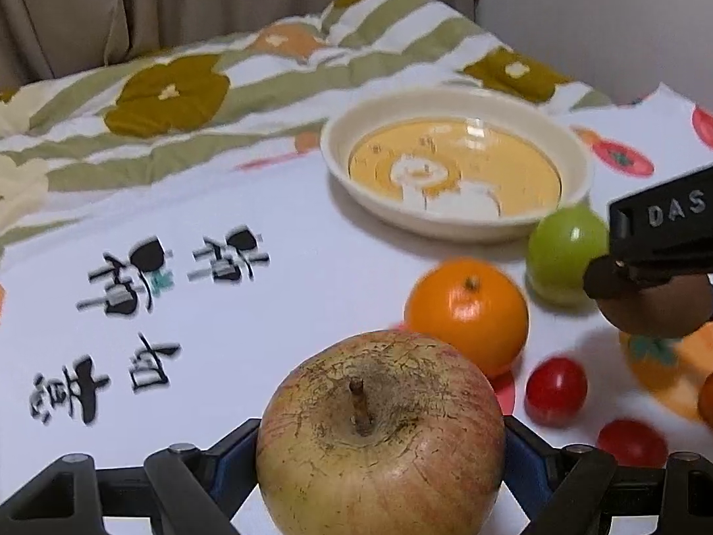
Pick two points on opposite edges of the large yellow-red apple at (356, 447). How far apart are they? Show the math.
Physical size ~ 6.3 cm
Endpoints: (256, 447), (504, 447)
Size in the image = 504 - 256 = 248 px
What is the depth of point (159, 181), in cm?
68.8
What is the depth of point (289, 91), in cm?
78.3
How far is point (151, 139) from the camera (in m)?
0.762
